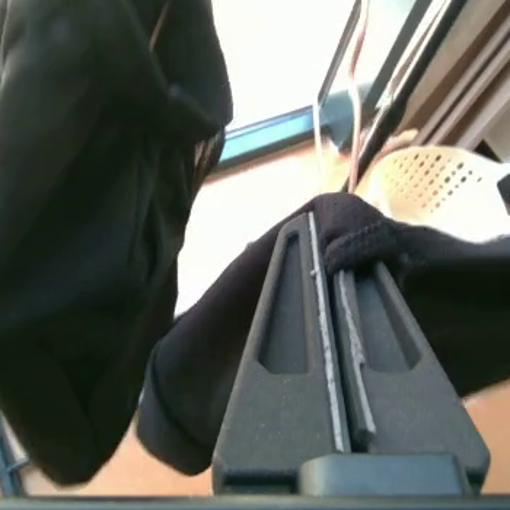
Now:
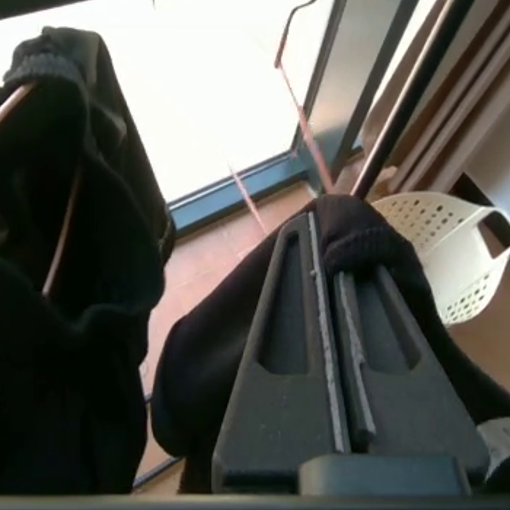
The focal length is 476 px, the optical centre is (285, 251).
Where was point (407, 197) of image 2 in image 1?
[430, 151]
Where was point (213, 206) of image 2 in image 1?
[235, 150]
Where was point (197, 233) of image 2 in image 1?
[218, 176]
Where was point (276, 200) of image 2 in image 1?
[298, 150]
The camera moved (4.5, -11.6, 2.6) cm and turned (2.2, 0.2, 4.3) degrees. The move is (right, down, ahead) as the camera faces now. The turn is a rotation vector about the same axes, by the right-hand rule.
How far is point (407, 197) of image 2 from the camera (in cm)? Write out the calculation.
Same point in image 1: (430, 151)
Lens distortion: small
Without the rotation = (430, 151) rotated by (-2.2, -0.2, -4.3) degrees = (420, 160)
Disparity in y = 160 - 197 = -37 px
Pixels from centre = 160 - 251 = -91 px
Depth = (focal length · move down - pixels from centre · move ahead) / disparity = (476 · (-11.6) - (-91) · 2.6) / (-37) = (-5521.6 - (-236.6)) / (-37) = -5285 / (-37) = 142.8 cm
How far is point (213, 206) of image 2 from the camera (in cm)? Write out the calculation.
Same point in image 1: (235, 150)
Lens distortion: small
Without the rotation = (235, 150) rotated by (-2.2, -0.2, -4.3) degrees = (227, 173)
Disparity in y = 173 - 206 = -33 px
Pixels from centre = 173 - 251 = -78 px
Depth = (focal length · move down - pixels from centre · move ahead) / disparity = (476 · (-11.6) - (-78) · 2.6) / (-33) = (-5521.6 - (-202.8)) / (-33) = -5318.8 / (-33) = 161.2 cm
